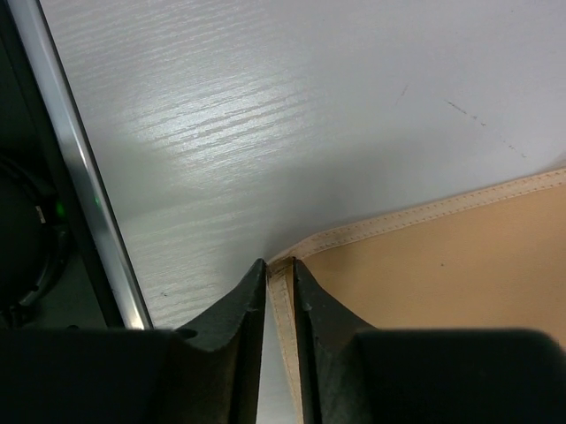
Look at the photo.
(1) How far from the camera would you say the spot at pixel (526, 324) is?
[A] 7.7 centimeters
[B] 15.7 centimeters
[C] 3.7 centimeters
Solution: [B]
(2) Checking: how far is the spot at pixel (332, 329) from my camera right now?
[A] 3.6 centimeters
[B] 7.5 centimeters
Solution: [B]
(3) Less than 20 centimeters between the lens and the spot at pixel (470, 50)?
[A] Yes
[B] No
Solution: [A]
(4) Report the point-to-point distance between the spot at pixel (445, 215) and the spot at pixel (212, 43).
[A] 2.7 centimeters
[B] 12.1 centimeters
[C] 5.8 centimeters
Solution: [B]
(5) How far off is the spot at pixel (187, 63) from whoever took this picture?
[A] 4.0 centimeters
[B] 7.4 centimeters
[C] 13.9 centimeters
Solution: [C]
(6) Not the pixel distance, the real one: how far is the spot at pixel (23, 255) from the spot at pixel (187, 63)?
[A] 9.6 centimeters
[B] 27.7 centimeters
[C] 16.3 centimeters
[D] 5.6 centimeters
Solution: [A]
